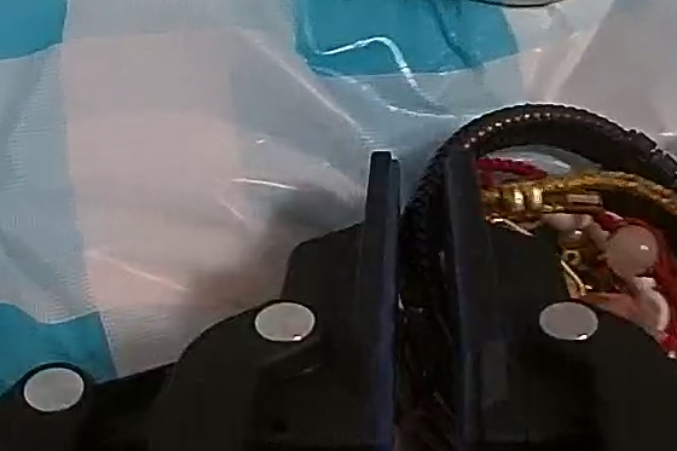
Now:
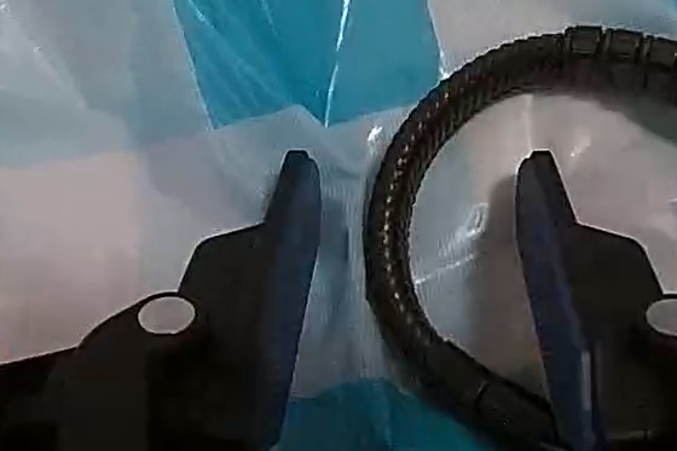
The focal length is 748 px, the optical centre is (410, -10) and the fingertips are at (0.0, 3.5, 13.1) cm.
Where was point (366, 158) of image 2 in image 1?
out of view
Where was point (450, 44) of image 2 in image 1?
[79, 9]
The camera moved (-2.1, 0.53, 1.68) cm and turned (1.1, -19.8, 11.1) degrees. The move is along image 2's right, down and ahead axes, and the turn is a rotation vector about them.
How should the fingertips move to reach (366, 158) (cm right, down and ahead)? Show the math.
Same point in image 1: out of view, so can't triangulate
Depth by eye ≈ 12.9 cm
Right of the camera = (x - centre x) * depth / focal length = (366 - 410) * 12.9 / 748 = -0.8 cm
Down from the camera = (y - centre y) * depth / focal length = (158 - (-10)) * 12.9 / 748 = 2.9 cm
Offset = (right, down, depth) - fingertips = (-0.8, 2.9, 12.9) - (0.0, 3.5, 13.1) = (-0.8, -0.6, -0.2) cm
Between the fingers? yes
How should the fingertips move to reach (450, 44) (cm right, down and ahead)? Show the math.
Same point in image 1: (79, 9)
Lens distortion: too large to triangulate
Depth by eye ≈ 14.0 cm
Right of the camera = (x - centre x) * depth / focal length = (450 - 410) * 14.0 / 748 = 0.7 cm
Down from the camera = (y - centre y) * depth / focal length = (44 - (-10)) * 14.0 / 748 = 1.0 cm
Offset = (right, down, depth) - fingertips = (0.7, 1.0, 14.0) - (0.0, 3.5, 13.1) = (0.7, -2.5, 0.9) cm
Between the fingers? no
